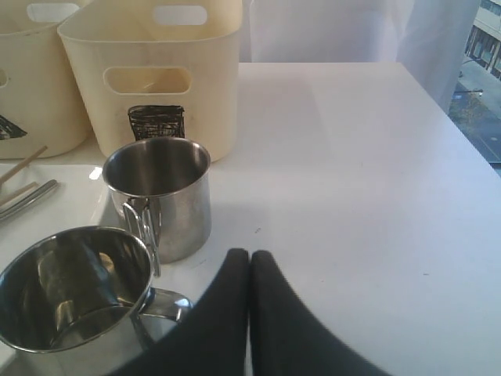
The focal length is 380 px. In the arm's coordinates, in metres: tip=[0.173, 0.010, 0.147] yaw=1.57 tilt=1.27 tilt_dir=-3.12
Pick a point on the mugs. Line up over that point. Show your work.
Mugs: pixel (161, 197)
Where the gripper would land: below the image
Error right in the image ≈ -0.072 m
Error up in the image ≈ 0.154 m
Image right, in the arm's axes = (cos(yaw), sin(yaw)) = (cos(1.57), sin(1.57)) = (0.001, 1.000)
Image up, in the arm's axes = (-sin(yaw), cos(yaw)) = (-1.000, 0.001)
Move = error right × image right + error up × image up = -0.072 × (0.001, 1.000) + 0.154 × (-1.000, 0.001) = (-0.154, -0.072) m
Target = tip + move = (0.173, 0.010) + (-0.154, -0.072) = (0.019, -0.062) m
Length of the move = √((-0.154)² + (-0.072)²) = 0.170 m
Lined up already (within 0.02 m)? 0.170 ≥ 0.02, so no
